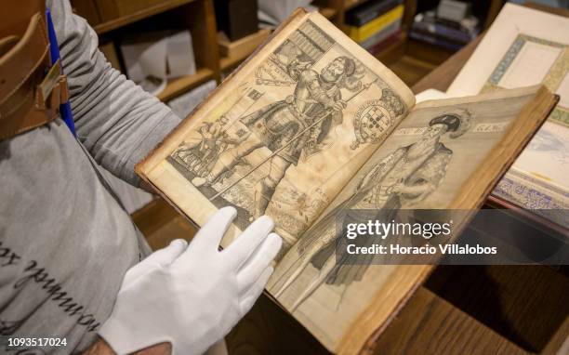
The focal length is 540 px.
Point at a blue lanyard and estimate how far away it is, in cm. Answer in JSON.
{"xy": [54, 59], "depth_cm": 58.0}
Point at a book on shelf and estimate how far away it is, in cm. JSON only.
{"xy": [443, 31], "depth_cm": 178.3}
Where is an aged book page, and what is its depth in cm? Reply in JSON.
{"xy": [283, 129], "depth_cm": 67.8}
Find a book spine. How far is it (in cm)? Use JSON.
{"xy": [443, 32], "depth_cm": 178.4}
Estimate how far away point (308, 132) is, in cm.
67.5
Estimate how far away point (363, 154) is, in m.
0.669
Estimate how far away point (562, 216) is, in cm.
67.4
